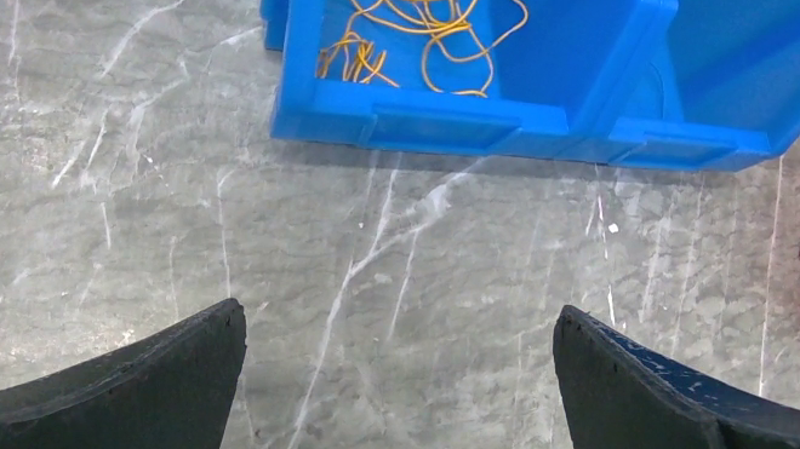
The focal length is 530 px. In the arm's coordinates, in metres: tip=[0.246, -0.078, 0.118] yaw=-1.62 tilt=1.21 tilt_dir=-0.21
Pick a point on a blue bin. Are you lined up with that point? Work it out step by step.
Blue bin: pixel (491, 127)
Spot straight below the gripper: (318, 349)
Gap right in the image ≈ 0.065 m
Gap up in the image ≈ 0.102 m
Image right, in the arm's axes = (cos(yaw), sin(yaw)) = (cos(-1.62), sin(-1.62)) = (-0.049, -0.999)
Image up, in the arm's axes = (-sin(yaw), cos(yaw)) = (0.999, -0.049)
Move = gap right × image right + gap up × image up = 0.065 × (-0.049, -0.999) + 0.102 × (0.999, -0.049) = (0.099, -0.070) m
Goal = tip + move = (0.246, -0.078) + (0.099, -0.070) = (0.345, -0.148) m
Length of the move = √(0.099² + (-0.070)²) = 0.121 m
Lined up (within 0.02 m)? 0.121 ≥ 0.02, so no
